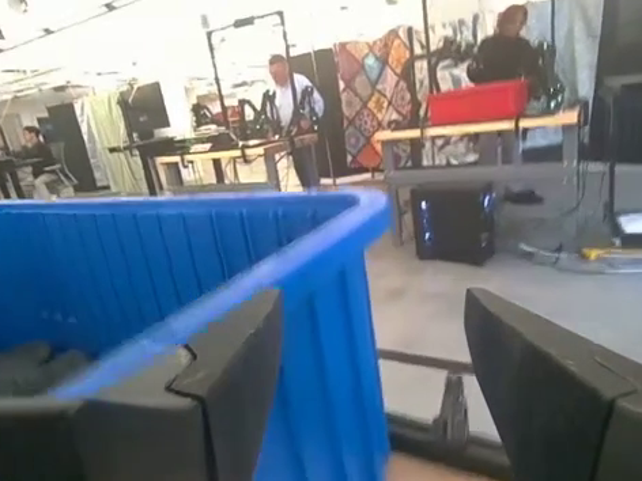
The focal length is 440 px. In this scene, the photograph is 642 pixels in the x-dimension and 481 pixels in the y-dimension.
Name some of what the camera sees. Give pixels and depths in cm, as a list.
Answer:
- washed-out ceiling [82, 29]: 437.5 cm

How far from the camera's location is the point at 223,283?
0.366m

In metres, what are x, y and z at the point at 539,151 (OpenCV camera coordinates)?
(1.416, -0.578, 2.771)

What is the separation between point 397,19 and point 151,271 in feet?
12.454

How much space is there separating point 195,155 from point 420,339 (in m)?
2.466

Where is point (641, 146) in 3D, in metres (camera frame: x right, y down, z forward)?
(2.991, -0.882, 3.932)

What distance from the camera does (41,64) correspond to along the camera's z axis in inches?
183.61

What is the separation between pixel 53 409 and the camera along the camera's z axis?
0.120ft

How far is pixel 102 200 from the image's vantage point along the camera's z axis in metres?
0.432

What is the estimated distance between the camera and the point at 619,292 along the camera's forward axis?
83.01 inches

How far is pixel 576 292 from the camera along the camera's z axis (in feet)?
7.146

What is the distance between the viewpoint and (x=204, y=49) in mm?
3969

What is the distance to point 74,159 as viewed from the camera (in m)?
4.432

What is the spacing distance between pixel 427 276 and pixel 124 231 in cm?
238.2

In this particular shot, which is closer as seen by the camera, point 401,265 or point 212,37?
point 401,265

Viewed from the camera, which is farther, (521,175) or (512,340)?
(521,175)

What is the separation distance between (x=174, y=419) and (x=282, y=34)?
4030 mm
